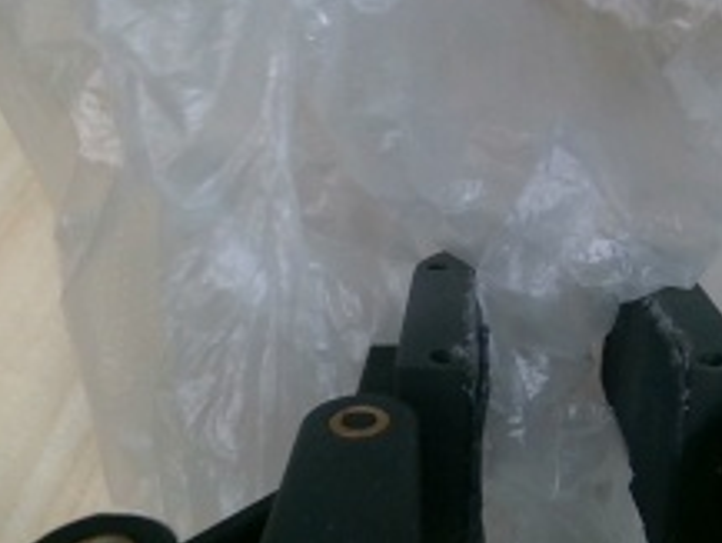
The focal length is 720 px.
Q: Tell me the distance between the camera and the spot at pixel (x=677, y=1).
1: 0.178 metres
2: 0.081 metres
3: 0.120 metres
A: 3: 0.120 metres
Q: Which object lies further away from the lens, the spot at pixel (x=590, y=11) or the spot at pixel (x=244, y=44)?
1: the spot at pixel (x=244, y=44)
2: the spot at pixel (x=590, y=11)
A: 1: the spot at pixel (x=244, y=44)
Q: Which is farther away in this picture, the spot at pixel (x=504, y=28) or the spot at pixel (x=683, y=234)?
1: the spot at pixel (x=683, y=234)
2: the spot at pixel (x=504, y=28)
A: 2: the spot at pixel (x=504, y=28)
Q: From the camera, how far is the spot at pixel (x=151, y=124)?
1: 0.072 metres
2: 0.138 metres
A: 2: 0.138 metres
Q: What is the depth value of the spot at pixel (x=500, y=418)?
1: 0.170 metres
2: 0.054 metres
3: 0.096 metres
4: 0.303 metres
A: 3: 0.096 metres
